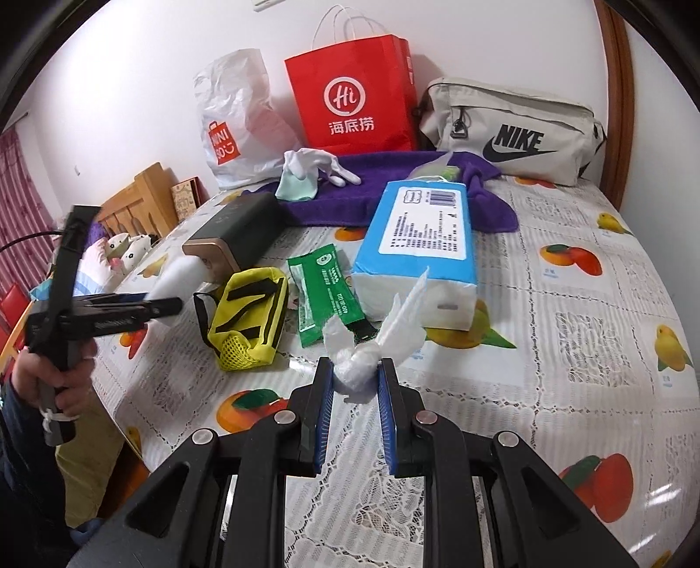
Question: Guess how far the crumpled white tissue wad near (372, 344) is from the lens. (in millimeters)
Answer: Depth: 129 mm.

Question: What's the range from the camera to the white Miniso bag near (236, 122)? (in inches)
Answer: 16.8 in.

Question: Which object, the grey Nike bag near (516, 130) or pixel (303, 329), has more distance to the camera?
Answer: The grey Nike bag near (516, 130) is further away.

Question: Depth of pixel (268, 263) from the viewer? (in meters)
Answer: Close to 0.317 m.

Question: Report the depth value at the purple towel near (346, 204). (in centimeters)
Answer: Maybe 31.8 cm.

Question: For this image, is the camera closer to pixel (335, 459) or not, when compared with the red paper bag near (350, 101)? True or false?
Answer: True

